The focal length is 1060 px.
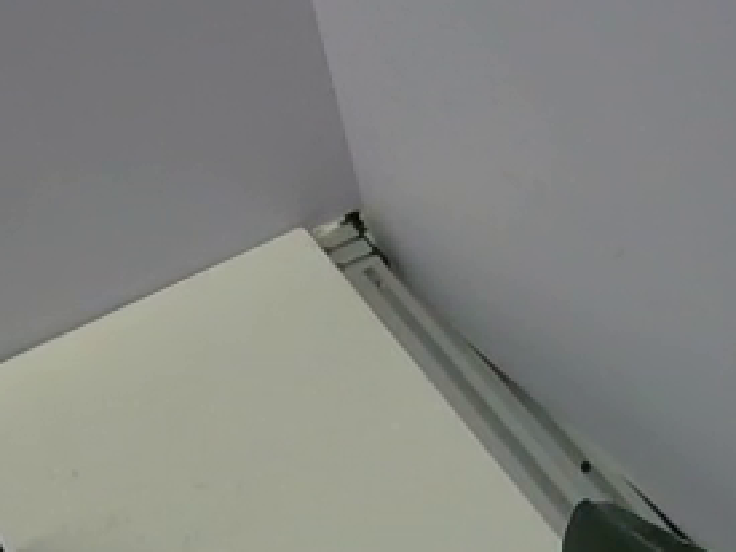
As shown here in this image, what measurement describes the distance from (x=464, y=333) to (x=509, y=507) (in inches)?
8.34

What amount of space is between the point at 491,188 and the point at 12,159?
0.369 meters

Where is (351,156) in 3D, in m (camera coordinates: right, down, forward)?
(-0.015, -0.101, 0.917)

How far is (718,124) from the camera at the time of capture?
0.453m

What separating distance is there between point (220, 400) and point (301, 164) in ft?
0.768

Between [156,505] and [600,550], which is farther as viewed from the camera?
[156,505]

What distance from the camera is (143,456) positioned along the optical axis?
2.448 feet

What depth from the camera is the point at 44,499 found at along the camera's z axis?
28.74 inches

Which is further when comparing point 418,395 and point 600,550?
point 418,395

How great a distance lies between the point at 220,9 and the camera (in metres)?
0.812

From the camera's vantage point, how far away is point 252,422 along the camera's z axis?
29.65 inches

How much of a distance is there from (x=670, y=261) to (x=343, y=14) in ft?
1.180

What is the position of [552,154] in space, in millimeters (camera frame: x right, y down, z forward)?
(98, -65, 593)

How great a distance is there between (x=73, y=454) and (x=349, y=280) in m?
0.269

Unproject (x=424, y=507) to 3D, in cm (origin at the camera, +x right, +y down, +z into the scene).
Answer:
(3.5, 14.6, 66.2)

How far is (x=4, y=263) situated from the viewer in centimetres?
83.8

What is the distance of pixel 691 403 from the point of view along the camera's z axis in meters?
0.566

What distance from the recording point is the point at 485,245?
0.727 m

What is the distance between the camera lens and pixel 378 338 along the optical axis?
80.1 centimetres

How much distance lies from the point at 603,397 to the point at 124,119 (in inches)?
16.57
